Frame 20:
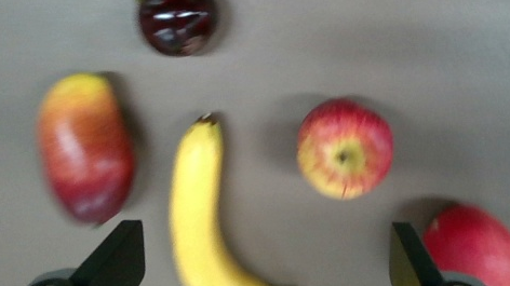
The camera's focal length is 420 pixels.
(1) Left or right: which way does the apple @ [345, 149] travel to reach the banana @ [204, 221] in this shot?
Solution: left
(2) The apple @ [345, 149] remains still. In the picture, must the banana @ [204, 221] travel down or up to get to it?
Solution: up
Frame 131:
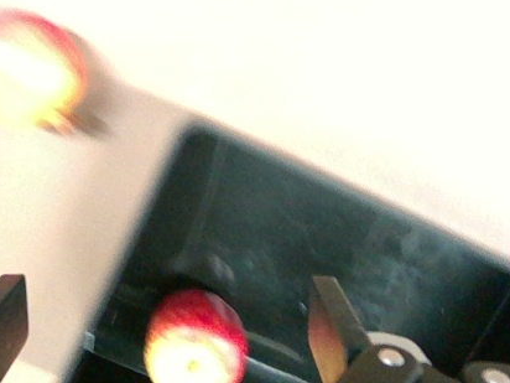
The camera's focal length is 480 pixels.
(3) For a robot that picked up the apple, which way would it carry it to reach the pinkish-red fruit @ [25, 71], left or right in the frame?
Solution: left
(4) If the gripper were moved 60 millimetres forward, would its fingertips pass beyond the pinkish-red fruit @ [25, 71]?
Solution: No
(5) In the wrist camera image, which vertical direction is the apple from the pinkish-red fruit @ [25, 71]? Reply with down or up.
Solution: down
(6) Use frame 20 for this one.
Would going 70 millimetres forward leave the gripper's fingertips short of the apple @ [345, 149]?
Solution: Yes
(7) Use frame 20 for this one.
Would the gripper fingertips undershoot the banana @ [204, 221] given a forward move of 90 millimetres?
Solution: Yes
